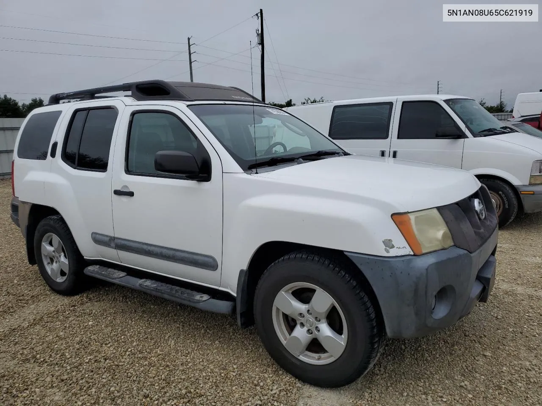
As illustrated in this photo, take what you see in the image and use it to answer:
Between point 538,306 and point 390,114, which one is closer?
point 538,306

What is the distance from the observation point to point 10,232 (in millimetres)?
6680

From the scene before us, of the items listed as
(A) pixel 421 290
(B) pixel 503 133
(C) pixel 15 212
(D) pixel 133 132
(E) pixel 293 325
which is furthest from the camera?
(B) pixel 503 133

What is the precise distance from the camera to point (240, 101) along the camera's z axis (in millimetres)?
3576

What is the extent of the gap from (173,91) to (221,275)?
1538mm

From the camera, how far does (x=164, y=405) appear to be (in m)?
2.33

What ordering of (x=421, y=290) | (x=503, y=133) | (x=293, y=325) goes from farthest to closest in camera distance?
(x=503, y=133) > (x=293, y=325) > (x=421, y=290)

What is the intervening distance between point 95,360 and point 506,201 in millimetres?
5475

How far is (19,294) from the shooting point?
4.04 metres

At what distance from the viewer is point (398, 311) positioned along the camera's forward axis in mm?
2066

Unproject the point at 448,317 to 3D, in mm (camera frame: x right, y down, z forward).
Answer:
(947, 614, 2170)

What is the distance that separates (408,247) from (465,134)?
4.56 meters

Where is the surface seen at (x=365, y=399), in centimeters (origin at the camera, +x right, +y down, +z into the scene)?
(54, 113, 233)

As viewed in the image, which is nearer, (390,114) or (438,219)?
(438,219)

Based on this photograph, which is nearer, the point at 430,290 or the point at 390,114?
the point at 430,290

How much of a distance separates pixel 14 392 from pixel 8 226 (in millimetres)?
5515

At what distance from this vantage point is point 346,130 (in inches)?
277

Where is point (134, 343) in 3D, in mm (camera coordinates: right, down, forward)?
(-1016, 1041, 3012)

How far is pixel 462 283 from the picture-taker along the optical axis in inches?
85.9

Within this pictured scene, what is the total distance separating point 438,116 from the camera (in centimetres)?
618

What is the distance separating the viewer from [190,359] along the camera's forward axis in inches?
109

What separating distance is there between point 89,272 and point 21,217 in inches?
49.5

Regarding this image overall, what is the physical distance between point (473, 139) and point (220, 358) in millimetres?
4877
